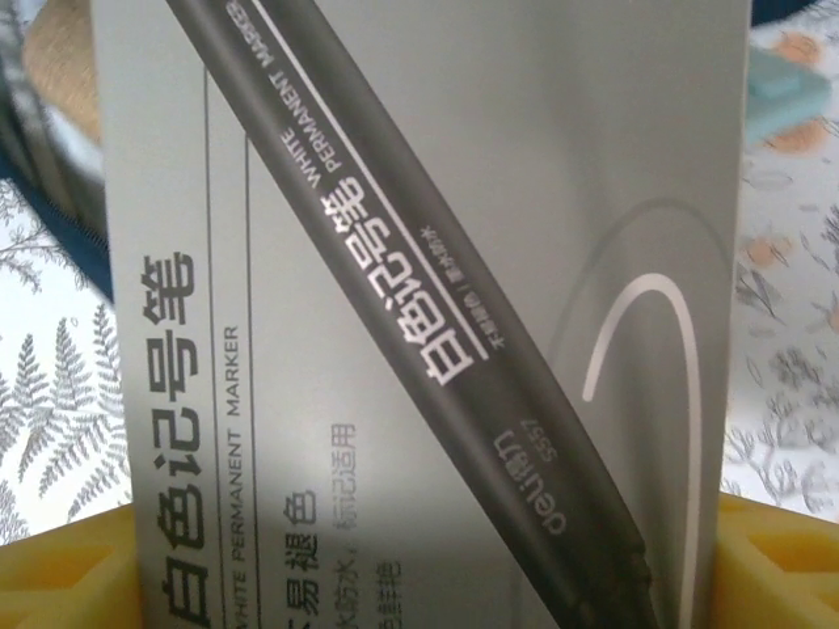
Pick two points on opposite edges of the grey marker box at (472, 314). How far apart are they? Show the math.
Real span ≈ 8.1 cm
Endpoints: (118, 314), (730, 314)
Span in the image = 730 - 118 = 612 px
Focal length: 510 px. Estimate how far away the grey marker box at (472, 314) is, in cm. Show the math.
Distance = focal length * real span / span in the image = 510 * 8.1 / 612 = 6.8 cm
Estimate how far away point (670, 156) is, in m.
0.062
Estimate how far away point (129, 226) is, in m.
0.068
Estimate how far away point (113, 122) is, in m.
0.067
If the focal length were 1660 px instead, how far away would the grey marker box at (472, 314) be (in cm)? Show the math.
Distance = focal length * real span / span in the image = 1660 * 8.1 / 612 = 22.0 cm
